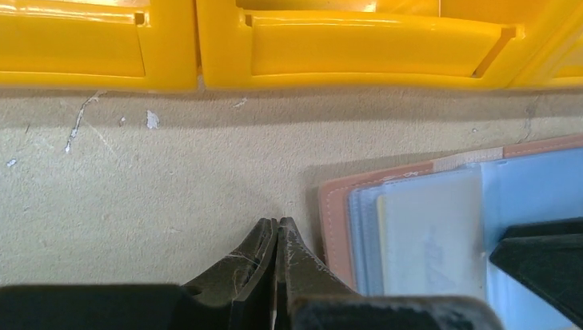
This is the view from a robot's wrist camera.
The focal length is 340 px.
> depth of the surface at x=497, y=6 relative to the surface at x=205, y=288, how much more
My estimate is 0.055 m.
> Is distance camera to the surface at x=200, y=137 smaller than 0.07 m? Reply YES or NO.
NO
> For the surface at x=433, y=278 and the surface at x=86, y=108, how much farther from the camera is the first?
Depth difference is 0.026 m.
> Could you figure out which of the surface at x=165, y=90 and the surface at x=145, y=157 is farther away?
The surface at x=145, y=157, by depth.
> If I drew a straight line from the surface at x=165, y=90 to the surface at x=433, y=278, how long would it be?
Estimated: 0.141 m.
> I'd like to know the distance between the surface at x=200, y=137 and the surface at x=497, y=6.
My estimate is 0.126 m.
